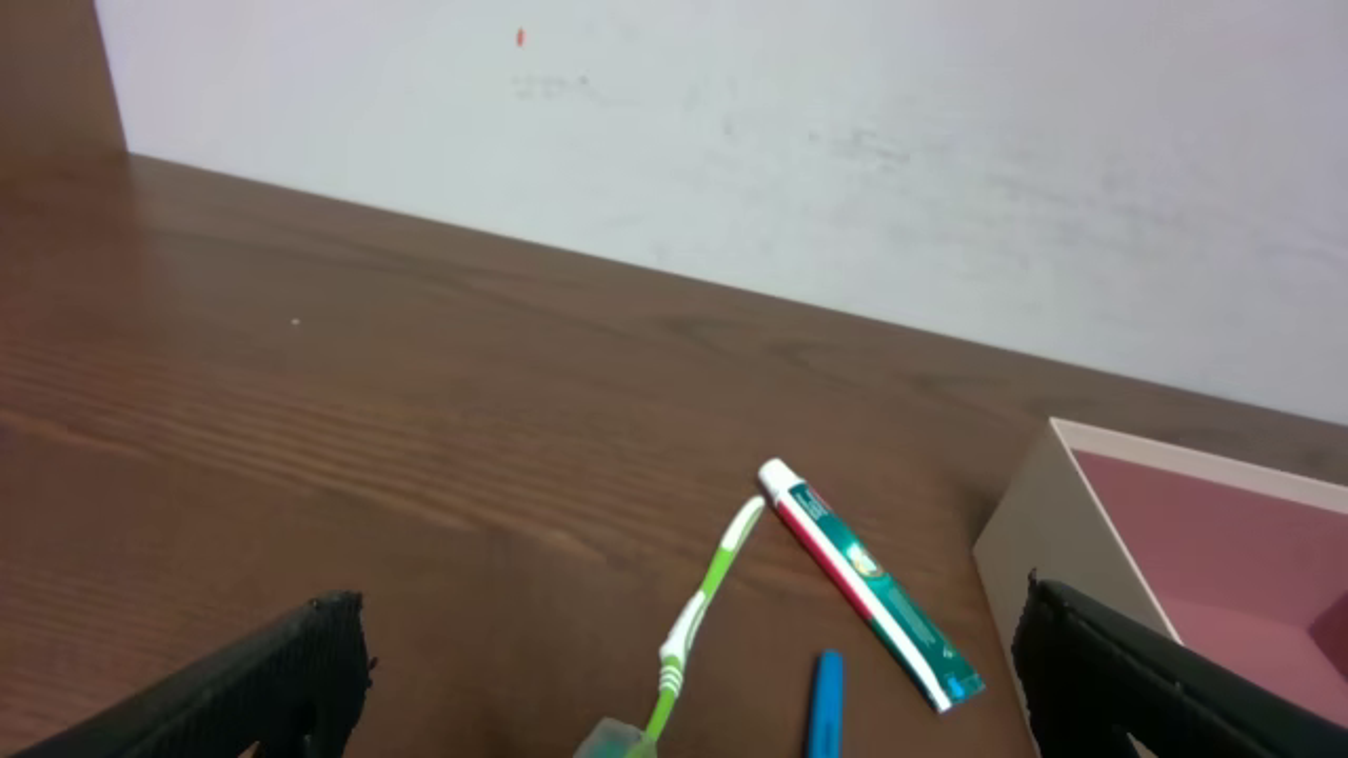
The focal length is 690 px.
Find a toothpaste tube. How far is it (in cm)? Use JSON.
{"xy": [948, 681], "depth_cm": 28.9}
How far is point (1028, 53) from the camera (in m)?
0.505
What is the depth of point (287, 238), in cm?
53.7
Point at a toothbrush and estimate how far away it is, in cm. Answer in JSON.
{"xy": [677, 649], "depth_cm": 27.7}
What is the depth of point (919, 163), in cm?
55.3
